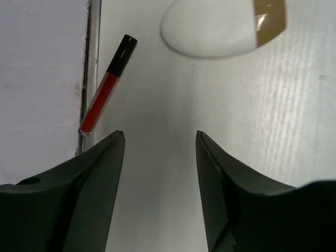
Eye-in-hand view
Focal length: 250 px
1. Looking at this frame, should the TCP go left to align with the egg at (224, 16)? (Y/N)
N.
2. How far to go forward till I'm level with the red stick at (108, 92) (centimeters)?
7.7 cm.
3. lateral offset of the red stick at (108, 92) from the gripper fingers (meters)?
Left 0.052 m.
